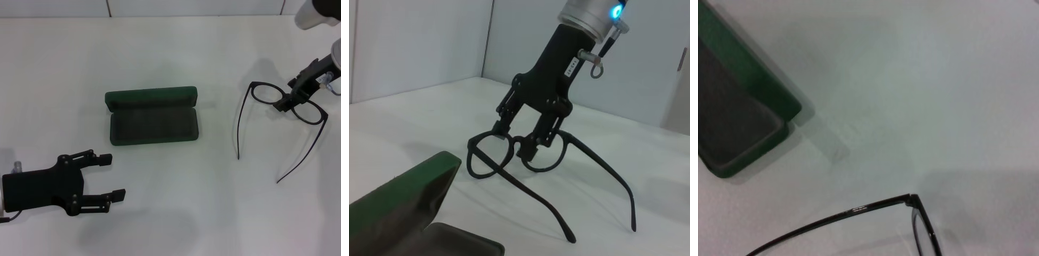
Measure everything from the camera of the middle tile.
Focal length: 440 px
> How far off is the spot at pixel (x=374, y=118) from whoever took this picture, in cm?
59.8cm
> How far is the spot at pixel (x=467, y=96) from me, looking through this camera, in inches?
31.4in
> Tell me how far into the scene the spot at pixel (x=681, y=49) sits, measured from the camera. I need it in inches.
31.8in
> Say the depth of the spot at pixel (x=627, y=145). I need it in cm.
70.4cm
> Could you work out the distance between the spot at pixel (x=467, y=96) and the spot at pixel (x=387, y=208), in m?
0.562m
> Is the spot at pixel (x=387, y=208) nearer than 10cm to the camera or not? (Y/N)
N
